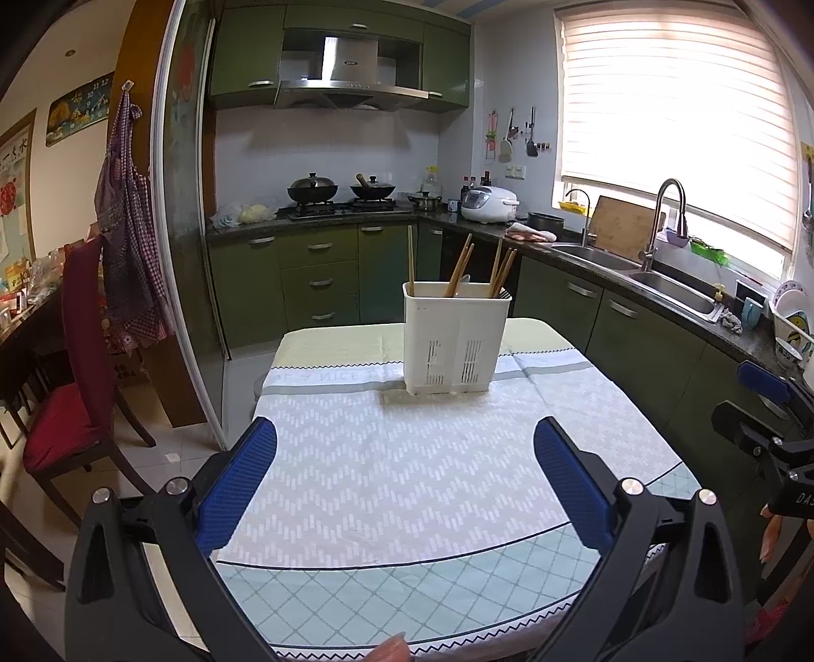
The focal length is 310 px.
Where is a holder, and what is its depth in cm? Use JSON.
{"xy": [454, 342], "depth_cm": 42.5}
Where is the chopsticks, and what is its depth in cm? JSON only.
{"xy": [460, 270], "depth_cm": 43.3}
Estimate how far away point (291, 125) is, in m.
1.71
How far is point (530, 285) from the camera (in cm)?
118.3
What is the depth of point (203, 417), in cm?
124.9
